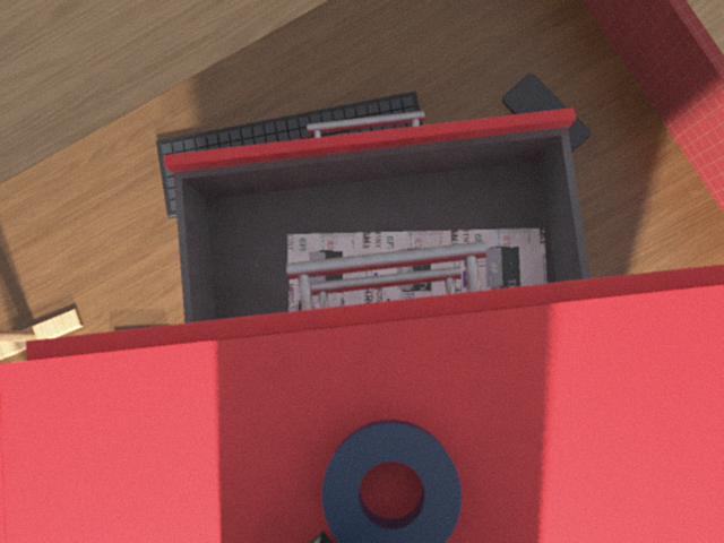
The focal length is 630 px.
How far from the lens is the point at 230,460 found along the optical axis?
32.8 cm

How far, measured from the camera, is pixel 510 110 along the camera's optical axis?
1.030 m

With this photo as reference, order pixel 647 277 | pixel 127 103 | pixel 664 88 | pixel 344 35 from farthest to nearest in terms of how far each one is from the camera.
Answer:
pixel 127 103, pixel 344 35, pixel 664 88, pixel 647 277

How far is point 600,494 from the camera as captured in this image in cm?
32.0

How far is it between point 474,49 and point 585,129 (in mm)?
225

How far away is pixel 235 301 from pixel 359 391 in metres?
0.429

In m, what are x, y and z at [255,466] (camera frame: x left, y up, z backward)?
(0.055, -0.101, -0.327)

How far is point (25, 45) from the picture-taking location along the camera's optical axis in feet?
5.743

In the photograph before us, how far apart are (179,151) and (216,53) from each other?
31.97 inches

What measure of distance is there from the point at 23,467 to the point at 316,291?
263 mm

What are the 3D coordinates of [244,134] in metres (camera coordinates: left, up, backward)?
(0.190, 0.224, -1.028)

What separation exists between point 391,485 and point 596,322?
136mm

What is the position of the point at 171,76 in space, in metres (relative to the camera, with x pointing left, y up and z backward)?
(0.521, 0.533, -1.726)

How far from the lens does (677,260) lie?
997 mm

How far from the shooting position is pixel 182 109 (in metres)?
1.054

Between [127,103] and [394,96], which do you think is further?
[127,103]

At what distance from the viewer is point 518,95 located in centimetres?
102.9

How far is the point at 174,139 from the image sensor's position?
1034 millimetres

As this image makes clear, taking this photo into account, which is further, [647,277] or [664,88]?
[664,88]

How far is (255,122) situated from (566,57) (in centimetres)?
52.3

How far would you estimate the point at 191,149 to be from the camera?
103.1 centimetres

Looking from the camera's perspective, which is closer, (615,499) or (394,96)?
(615,499)

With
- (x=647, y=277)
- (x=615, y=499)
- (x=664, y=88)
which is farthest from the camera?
(x=664, y=88)
